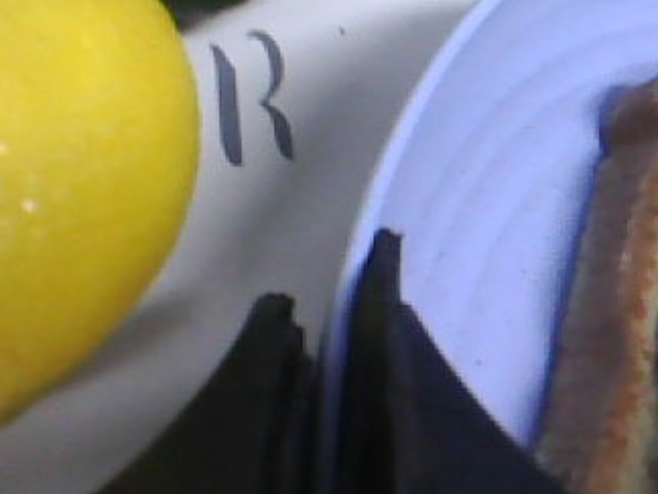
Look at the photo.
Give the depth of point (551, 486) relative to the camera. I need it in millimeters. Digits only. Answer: 83
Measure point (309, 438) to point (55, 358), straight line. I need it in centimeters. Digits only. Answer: 3.8
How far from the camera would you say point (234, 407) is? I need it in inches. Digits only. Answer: 3.7
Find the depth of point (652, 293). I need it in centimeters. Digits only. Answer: 17.8
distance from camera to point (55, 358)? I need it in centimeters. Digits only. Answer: 13.1
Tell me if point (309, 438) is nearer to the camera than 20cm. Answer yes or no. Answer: yes
